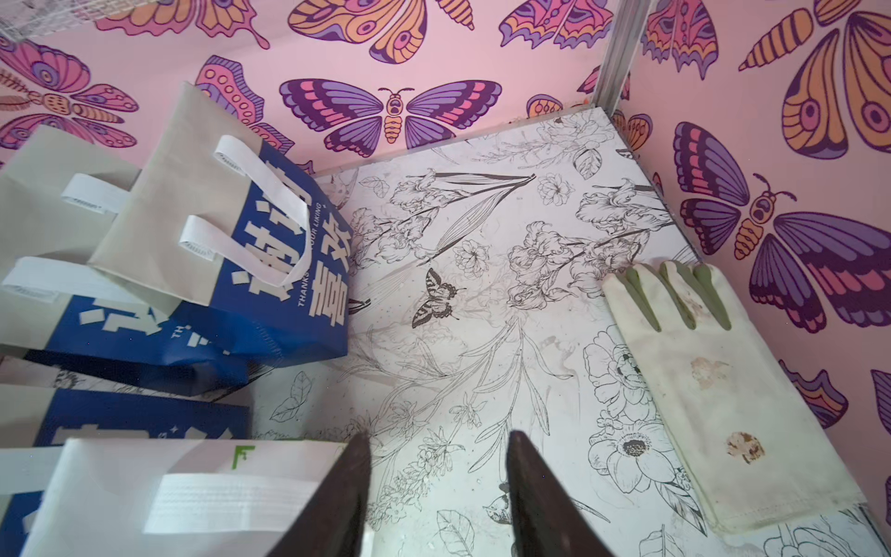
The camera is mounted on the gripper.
Do we move right or left to line up with the stained white glove seen at (723, 386)?
=> right
By how much should the gripper move forward to bring its tips level with the stained white glove seen at (723, 386), in centimetres? Number only.
=> 19.0
Say the move that gets the fingers lined up with the green bag seen at (145, 482). Answer in centimetres. Number only. Count right and down as positive.
=> (-16.3, 8.6)
